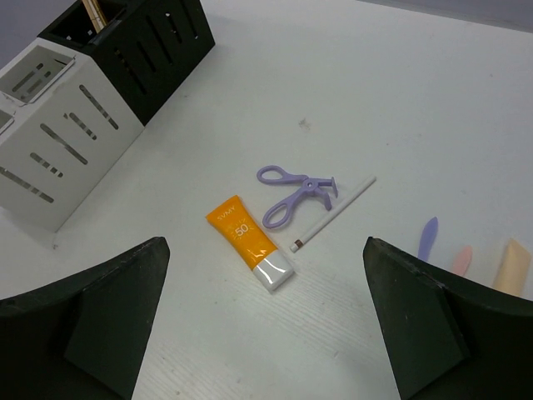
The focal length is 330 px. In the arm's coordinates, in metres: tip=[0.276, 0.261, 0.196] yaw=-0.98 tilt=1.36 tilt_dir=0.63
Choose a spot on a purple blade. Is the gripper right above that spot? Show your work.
Purple blade: pixel (430, 231)
Spot straight below the gripper: (303, 315)
Error right in the image: about 0.133 m
Error up in the image: about 0.077 m
Image right, in the arm's axes = (cos(yaw), sin(yaw)) = (cos(-0.98), sin(-0.98)) = (0.557, -0.830)
Image up, in the arm's axes = (-sin(yaw), cos(yaw)) = (0.830, 0.557)
Move = error right * image right + error up * image up = 0.133 * (0.557, -0.830) + 0.077 * (0.830, 0.557) = (0.138, -0.068) m
Target = tip + move = (0.276, 0.261) + (0.138, -0.068) = (0.414, 0.193) m
Length of the move = sqrt(0.138^2 + (-0.068)^2) = 0.154 m
Lined up (within 0.02 m)? 0.154 >= 0.02, so no
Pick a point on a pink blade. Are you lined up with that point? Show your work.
Pink blade: pixel (461, 262)
Spot straight below the gripper: (303, 315)
Error right in the image: about 0.155 m
Error up in the image: about 0.042 m
Image right, in the arm's axes = (cos(yaw), sin(yaw)) = (cos(-0.98), sin(-0.98)) = (0.557, -0.830)
Image up, in the arm's axes = (-sin(yaw), cos(yaw)) = (0.830, 0.557)
Move = error right * image right + error up * image up = 0.155 * (0.557, -0.830) + 0.042 * (0.830, 0.557) = (0.121, -0.105) m
Target = tip + move = (0.276, 0.261) + (0.121, -0.105) = (0.397, 0.156) m
Length of the move = sqrt(0.121^2 + (-0.105)^2) = 0.160 m
Lined up (within 0.02 m)? 0.160 >= 0.02, so no
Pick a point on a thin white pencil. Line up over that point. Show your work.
Thin white pencil: pixel (371, 179)
Spot straight below the gripper: (303, 315)
Error right in the image: about 0.084 m
Error up in the image: about 0.142 m
Image right, in the arm's axes = (cos(yaw), sin(yaw)) = (cos(-0.98), sin(-0.98)) = (0.557, -0.830)
Image up, in the arm's axes = (-sin(yaw), cos(yaw)) = (0.830, 0.557)
Move = error right * image right + error up * image up = 0.084 * (0.557, -0.830) + 0.142 * (0.830, 0.557) = (0.165, 0.009) m
Target = tip + move = (0.276, 0.261) + (0.165, 0.009) = (0.441, 0.270) m
Length of the move = sqrt(0.165^2 + 0.009^2) = 0.165 m
Lined up before moving (within 0.02 m)? 0.165 >= 0.02, so no
